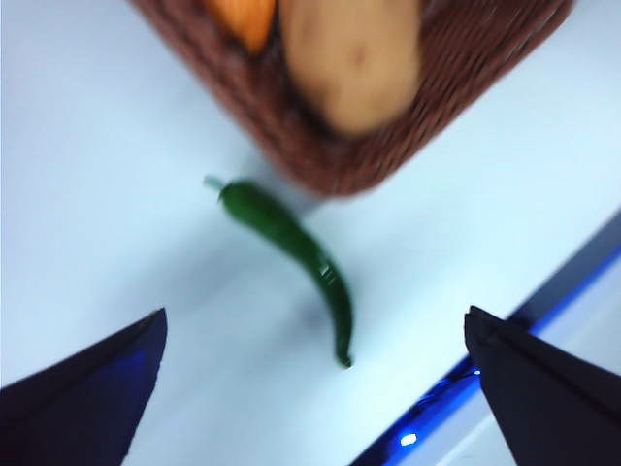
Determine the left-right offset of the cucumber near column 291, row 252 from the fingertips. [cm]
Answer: left by 1.9 cm
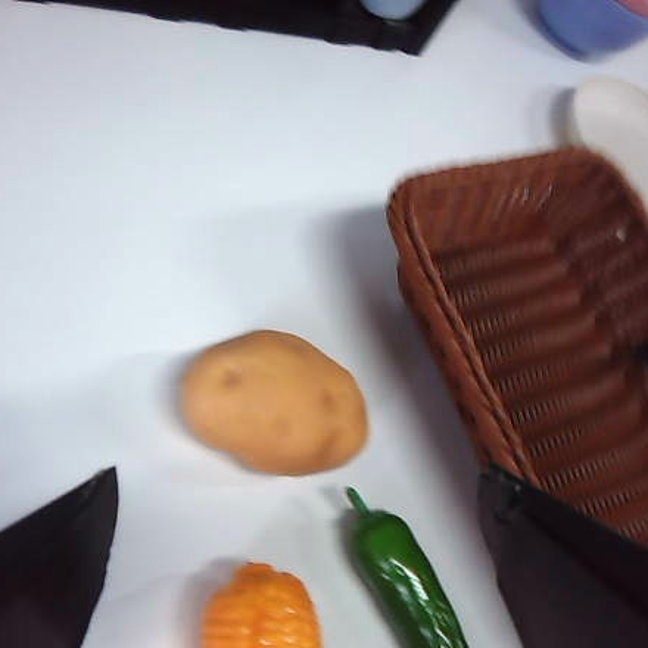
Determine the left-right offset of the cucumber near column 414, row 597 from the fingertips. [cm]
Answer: right by 5.3 cm
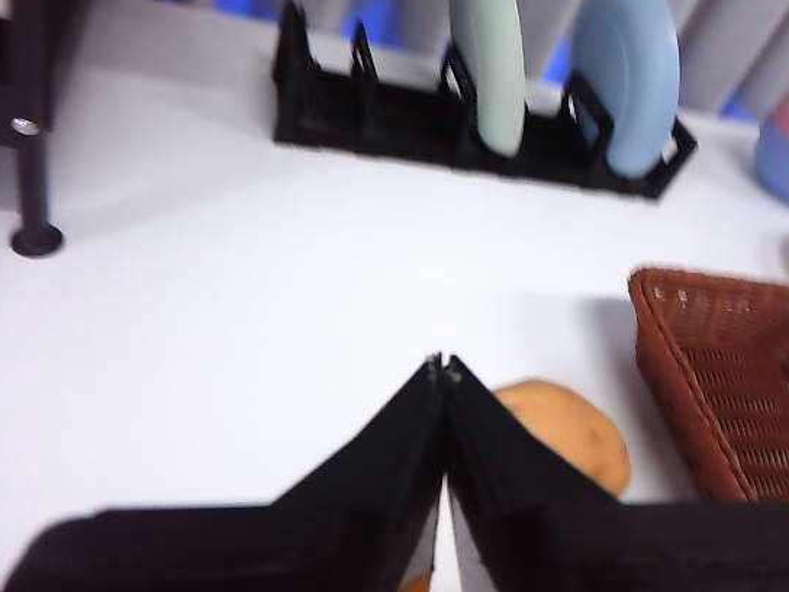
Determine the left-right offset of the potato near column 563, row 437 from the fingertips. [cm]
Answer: right by 6.3 cm
